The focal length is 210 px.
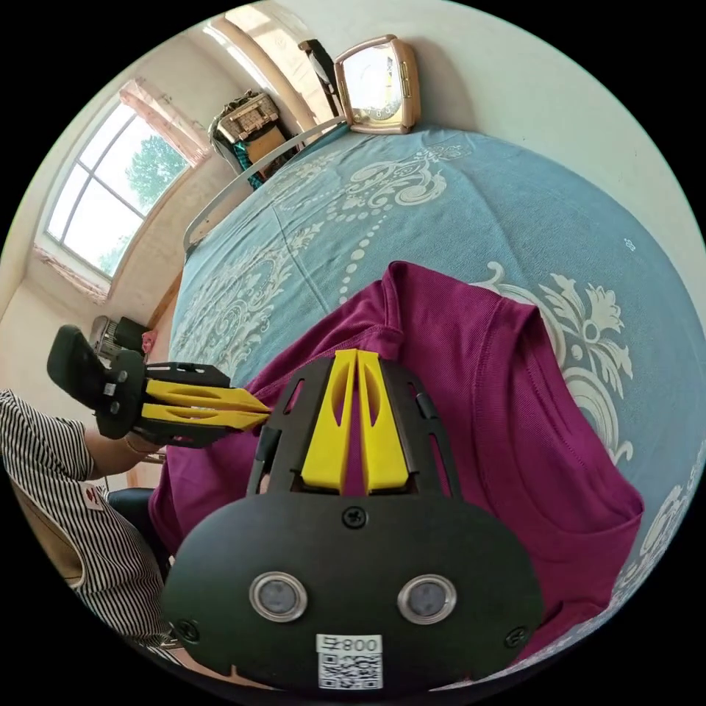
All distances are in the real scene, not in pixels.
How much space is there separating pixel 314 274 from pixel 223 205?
3.006 metres

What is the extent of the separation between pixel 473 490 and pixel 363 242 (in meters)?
0.306

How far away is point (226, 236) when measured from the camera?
527 mm

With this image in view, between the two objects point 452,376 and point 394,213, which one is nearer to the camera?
point 452,376

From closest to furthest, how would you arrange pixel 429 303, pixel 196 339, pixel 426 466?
pixel 426 466 → pixel 429 303 → pixel 196 339

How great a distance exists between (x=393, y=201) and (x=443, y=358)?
270 mm

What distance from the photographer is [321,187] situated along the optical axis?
0.391 metres

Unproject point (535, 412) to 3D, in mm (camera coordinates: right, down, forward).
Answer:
(140, 43, 121)

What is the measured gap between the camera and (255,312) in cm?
30.3

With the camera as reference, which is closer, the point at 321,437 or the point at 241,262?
the point at 321,437

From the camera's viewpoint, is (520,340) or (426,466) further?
(520,340)

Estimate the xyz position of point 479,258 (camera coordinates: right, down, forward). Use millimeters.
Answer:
(133, -107, 184)

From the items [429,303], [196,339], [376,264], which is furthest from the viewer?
[196,339]

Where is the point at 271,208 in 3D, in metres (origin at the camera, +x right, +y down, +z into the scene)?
(-0.233, -0.413, 0.456)

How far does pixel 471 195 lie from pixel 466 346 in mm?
239

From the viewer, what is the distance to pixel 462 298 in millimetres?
166

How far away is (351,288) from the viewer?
0.240 m

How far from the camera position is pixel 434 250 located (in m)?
0.210

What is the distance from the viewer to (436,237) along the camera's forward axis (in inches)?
8.44

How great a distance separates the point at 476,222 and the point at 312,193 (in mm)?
385

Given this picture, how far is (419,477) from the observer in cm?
5.8

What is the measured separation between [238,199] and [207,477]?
3119 millimetres

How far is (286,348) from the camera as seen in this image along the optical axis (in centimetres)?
23.2
